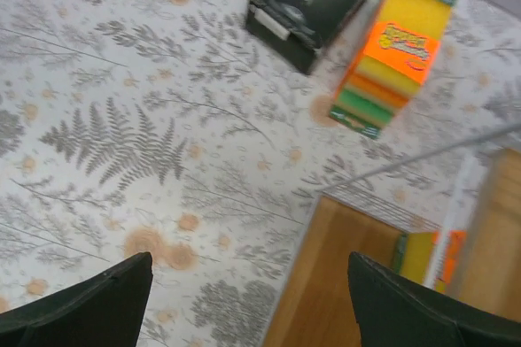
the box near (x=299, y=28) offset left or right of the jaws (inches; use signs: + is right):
2.0
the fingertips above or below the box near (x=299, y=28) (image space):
below
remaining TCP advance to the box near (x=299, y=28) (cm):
30.5
